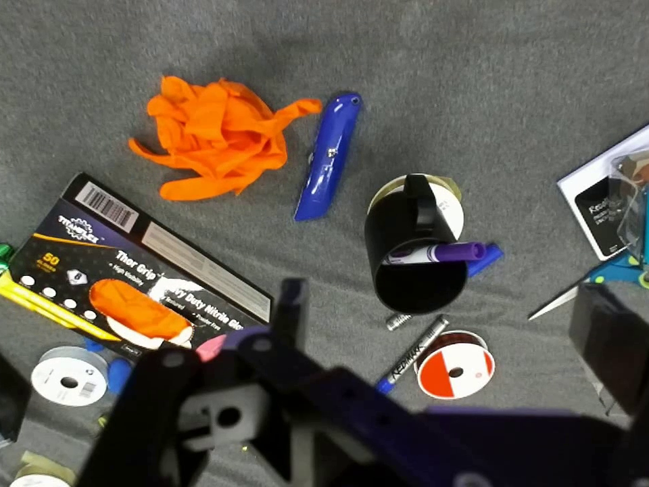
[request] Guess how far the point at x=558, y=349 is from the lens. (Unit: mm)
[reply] 662 mm
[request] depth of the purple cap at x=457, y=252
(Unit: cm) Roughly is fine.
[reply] 39 cm
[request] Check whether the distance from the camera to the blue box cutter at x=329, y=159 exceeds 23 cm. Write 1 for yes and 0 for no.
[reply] 1
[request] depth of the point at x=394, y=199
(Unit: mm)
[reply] 466 mm
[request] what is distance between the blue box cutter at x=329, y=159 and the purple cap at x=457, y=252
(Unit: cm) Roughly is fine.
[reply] 17 cm
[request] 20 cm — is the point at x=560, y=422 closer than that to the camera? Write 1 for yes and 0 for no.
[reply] 1
